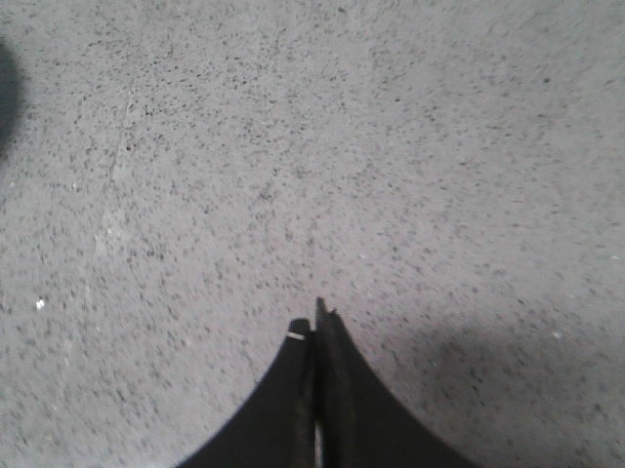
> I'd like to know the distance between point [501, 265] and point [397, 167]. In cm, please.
Just about 7.1 centimetres.
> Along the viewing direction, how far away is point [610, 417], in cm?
The depth is 19.8 centimetres.
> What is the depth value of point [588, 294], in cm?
It's about 22.0 centimetres away.
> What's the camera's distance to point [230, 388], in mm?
The camera is 210 millimetres from point [230, 388].
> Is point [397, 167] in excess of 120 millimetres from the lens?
yes
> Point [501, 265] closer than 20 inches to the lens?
yes
